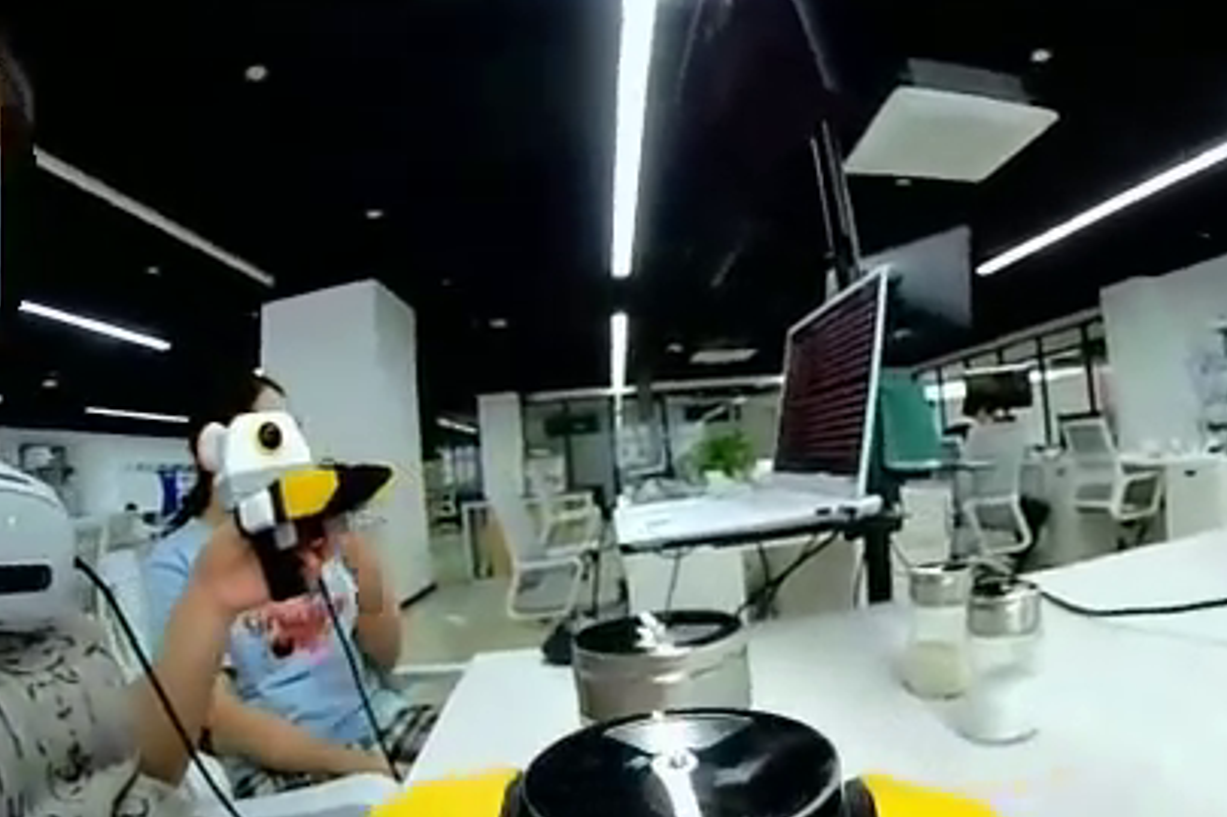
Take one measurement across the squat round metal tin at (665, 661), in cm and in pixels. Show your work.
Real size ≈ 5.3 cm
Endpoints: (572, 672), (747, 653)
Size in the image = sqrt((747 - 572)^2 + (672 - 653)^2) = 176 px
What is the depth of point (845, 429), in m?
0.67
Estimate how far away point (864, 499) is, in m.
0.61
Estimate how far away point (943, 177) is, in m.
3.29
